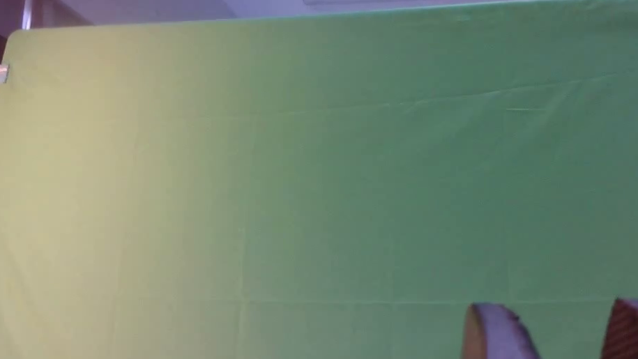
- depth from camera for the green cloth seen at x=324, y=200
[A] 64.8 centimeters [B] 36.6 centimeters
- [A] 64.8 centimeters
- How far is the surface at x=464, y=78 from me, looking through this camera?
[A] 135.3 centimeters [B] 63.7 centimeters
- [B] 63.7 centimeters
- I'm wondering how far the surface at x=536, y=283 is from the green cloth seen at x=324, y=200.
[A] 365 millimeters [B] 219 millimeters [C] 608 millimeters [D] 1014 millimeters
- [B] 219 millimeters
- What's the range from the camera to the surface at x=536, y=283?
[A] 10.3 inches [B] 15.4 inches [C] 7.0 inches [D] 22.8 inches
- [D] 22.8 inches
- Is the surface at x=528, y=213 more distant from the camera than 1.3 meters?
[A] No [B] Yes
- [A] No
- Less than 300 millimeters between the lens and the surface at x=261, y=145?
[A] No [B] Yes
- [A] No
